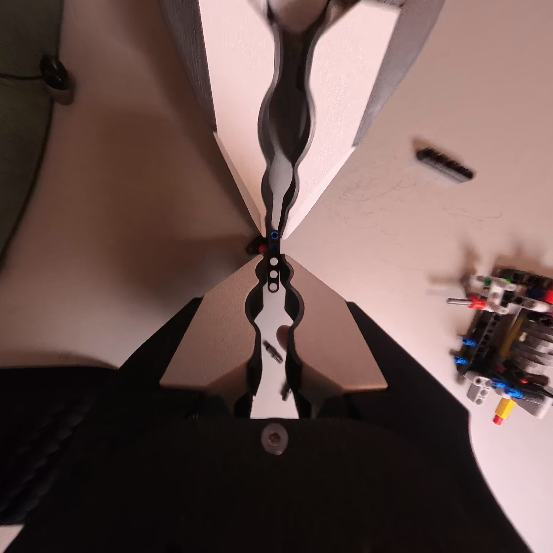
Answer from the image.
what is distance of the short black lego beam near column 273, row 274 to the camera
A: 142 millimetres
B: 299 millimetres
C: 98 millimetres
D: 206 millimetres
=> A
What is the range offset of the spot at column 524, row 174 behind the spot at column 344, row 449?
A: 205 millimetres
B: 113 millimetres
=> B
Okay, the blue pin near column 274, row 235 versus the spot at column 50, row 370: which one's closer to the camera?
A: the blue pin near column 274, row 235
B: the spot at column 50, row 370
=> A
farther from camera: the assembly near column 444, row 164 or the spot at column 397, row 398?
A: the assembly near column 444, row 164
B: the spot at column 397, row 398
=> A
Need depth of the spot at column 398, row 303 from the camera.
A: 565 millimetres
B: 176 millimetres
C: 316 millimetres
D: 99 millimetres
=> B
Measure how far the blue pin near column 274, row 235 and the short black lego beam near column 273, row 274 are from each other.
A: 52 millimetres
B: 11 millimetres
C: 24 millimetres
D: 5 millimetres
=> C
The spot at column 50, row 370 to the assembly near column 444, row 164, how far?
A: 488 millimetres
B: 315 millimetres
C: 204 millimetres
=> B
